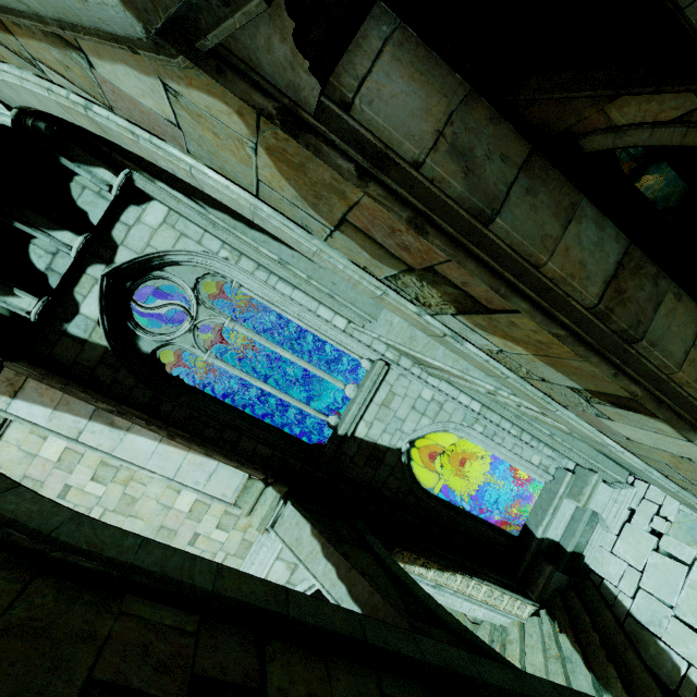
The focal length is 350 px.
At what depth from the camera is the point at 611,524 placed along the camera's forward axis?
29.6 feet

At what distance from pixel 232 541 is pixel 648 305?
795 centimetres

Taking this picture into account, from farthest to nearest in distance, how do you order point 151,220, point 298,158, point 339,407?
point 339,407 > point 151,220 > point 298,158

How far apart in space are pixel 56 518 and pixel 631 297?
483 cm

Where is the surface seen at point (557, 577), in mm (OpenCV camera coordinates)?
(5353, 5884, 8945)

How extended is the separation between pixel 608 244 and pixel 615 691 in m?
10.2

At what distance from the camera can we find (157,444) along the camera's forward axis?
6.27m

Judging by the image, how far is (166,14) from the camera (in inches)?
53.1

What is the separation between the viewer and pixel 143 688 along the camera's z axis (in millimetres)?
2402

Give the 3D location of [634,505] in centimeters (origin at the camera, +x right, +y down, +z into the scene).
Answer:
(733, 404, 894)

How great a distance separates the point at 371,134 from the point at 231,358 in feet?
35.5

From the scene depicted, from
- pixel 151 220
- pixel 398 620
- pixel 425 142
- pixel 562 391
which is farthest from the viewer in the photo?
pixel 151 220

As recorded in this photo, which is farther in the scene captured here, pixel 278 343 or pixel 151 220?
pixel 278 343

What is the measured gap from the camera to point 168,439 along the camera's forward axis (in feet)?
20.7

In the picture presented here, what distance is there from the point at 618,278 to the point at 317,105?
1933mm

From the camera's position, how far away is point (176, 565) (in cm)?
339

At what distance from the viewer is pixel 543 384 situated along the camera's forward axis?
148 inches

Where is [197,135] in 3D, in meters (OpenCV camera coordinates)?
(-1.09, -1.54, 2.52)

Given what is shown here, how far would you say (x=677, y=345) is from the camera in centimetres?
224

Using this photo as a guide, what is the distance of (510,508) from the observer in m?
12.8

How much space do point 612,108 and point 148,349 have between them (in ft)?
32.6

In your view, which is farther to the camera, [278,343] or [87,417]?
[278,343]

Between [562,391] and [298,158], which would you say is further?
[562,391]
